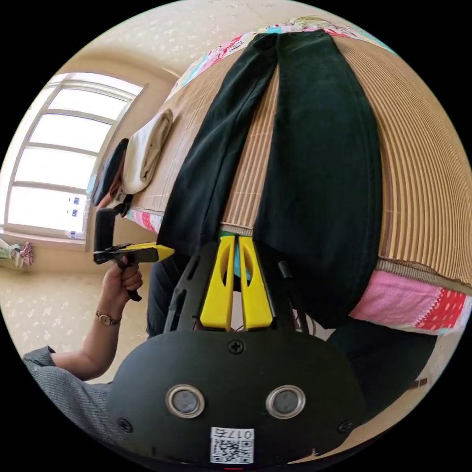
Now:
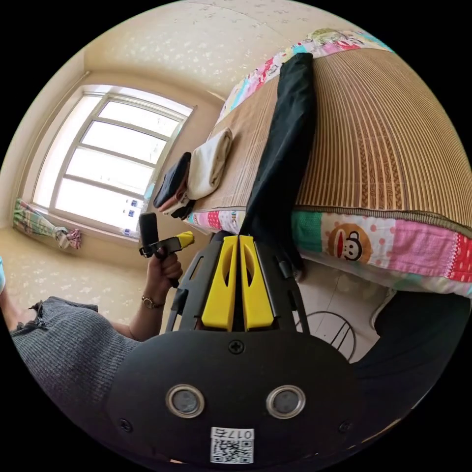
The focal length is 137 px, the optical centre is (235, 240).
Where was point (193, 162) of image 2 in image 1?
[130, 150]
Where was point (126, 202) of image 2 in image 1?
[69, 201]
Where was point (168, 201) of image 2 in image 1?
[104, 199]
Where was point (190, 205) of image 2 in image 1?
[128, 200]
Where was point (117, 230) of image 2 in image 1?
[64, 234]
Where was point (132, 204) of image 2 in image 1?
[75, 202]
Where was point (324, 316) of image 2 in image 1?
hidden
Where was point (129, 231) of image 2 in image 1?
[75, 233]
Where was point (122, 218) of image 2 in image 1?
[66, 219]
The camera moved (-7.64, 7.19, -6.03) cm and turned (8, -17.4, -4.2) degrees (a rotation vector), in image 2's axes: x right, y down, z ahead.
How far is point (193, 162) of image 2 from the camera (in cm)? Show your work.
Same point in image 1: (130, 150)
Lens distortion: too large to triangulate
Depth by eye ≈ 76.8 cm
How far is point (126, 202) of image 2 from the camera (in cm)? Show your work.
Same point in image 1: (69, 201)
Lens distortion: too large to triangulate
Depth by eye ≈ 133.8 cm
